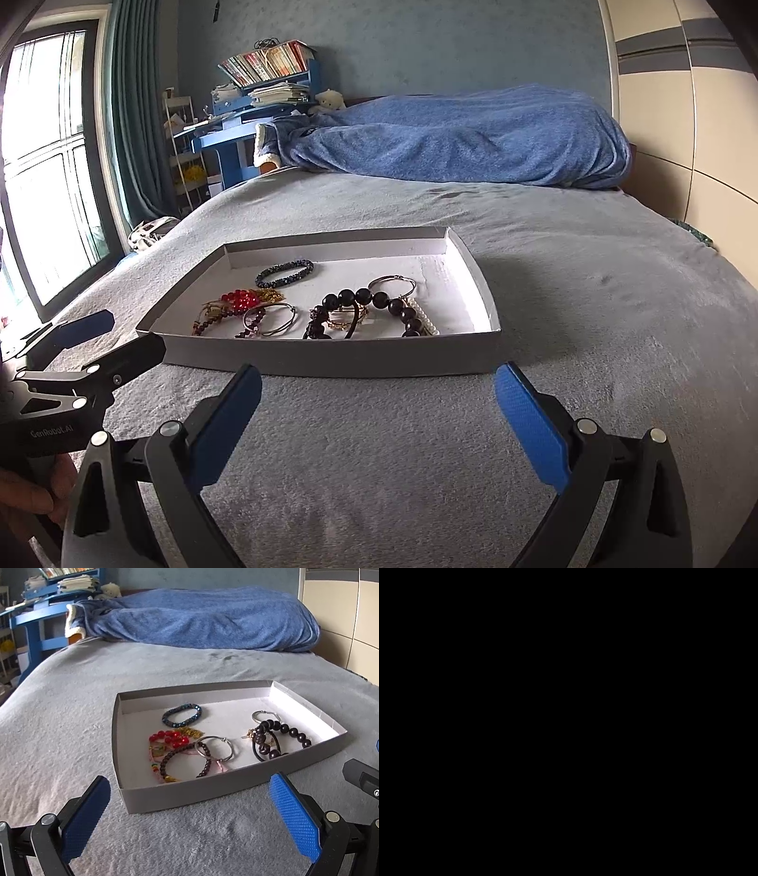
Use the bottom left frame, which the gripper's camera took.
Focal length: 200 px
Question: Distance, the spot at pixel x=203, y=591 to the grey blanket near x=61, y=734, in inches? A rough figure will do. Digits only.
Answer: 48

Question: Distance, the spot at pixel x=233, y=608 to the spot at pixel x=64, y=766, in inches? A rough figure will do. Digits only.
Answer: 43

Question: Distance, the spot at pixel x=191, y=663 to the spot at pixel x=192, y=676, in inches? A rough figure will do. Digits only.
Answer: 4

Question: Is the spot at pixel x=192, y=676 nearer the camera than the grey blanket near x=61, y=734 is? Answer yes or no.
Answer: No

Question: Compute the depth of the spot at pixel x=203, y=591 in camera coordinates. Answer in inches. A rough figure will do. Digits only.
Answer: 42

